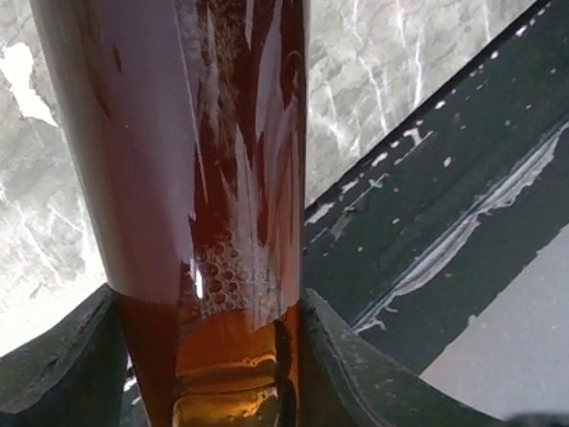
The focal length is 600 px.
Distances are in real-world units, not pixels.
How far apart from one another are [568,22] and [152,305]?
1.007 feet

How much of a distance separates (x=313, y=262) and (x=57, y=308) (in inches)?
4.79

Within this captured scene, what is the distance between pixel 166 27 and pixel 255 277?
0.161 ft

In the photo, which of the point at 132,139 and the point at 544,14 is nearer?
the point at 132,139

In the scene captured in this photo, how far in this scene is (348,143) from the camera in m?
0.292

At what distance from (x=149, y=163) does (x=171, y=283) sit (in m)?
0.023

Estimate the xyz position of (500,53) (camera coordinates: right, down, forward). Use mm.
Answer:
(110, -82, 320)

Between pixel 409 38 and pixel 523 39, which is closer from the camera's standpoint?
pixel 409 38

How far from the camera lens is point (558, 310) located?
374 mm

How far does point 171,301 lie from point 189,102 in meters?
0.038

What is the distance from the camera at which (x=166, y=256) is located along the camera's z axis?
0.367 ft

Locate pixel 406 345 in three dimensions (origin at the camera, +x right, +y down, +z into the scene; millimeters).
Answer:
(65, 71, 328)

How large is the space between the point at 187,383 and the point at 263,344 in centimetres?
1.7

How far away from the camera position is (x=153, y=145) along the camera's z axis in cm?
10.6

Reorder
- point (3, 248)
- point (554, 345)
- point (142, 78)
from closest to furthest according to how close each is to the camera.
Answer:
point (142, 78), point (3, 248), point (554, 345)

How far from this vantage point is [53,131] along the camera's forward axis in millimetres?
234

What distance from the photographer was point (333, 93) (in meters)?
0.284

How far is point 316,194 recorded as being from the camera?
0.953 ft

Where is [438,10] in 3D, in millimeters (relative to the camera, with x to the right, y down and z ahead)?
(74, -99, 300)

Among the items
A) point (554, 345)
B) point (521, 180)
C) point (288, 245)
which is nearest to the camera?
point (288, 245)

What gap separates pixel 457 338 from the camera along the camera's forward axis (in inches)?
13.50

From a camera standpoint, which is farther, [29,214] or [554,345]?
[554,345]

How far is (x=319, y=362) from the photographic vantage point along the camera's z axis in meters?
0.102
